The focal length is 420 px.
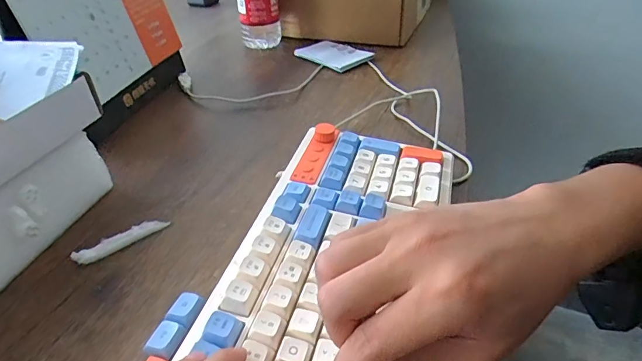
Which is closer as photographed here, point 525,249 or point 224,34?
point 525,249

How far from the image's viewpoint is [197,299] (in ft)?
0.914

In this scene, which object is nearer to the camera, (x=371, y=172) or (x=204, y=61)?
(x=371, y=172)

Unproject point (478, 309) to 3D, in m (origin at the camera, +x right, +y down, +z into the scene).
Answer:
(0.061, 0.050, 0.163)

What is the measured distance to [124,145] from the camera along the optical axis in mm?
453

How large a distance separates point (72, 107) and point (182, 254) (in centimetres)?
15.0

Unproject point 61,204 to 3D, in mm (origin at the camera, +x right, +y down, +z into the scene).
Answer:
(-208, 19, 337)

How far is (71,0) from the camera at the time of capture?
42.9 centimetres

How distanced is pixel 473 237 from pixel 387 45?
0.552 metres

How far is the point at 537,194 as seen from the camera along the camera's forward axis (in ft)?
0.722

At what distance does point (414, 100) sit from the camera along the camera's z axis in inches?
20.24

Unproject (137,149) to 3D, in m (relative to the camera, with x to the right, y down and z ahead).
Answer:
(-0.196, -0.033, 0.449)

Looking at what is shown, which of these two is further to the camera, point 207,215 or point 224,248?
point 207,215

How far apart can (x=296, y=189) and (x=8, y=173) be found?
205 millimetres

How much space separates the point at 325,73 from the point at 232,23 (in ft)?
1.091

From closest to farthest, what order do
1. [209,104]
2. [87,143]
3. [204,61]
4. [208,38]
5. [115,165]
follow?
1. [87,143]
2. [115,165]
3. [209,104]
4. [204,61]
5. [208,38]

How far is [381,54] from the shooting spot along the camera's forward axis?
0.650 metres

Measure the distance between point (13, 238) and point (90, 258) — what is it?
5.3 centimetres

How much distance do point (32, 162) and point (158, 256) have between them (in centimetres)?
11.5

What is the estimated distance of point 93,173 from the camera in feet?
1.212

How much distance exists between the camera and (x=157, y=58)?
1.818ft

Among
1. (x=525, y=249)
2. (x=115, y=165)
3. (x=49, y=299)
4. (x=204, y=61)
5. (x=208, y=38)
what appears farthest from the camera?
(x=208, y=38)

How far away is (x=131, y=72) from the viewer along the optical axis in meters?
0.502
